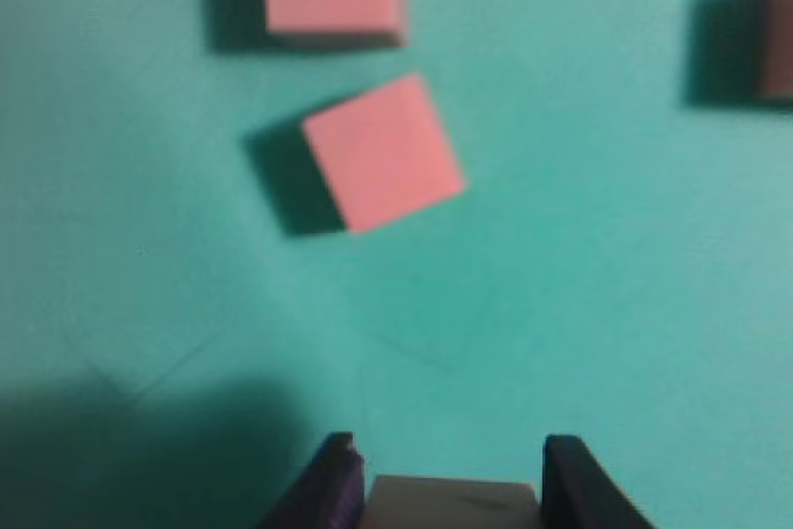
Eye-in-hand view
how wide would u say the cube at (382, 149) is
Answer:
2.9 centimeters.
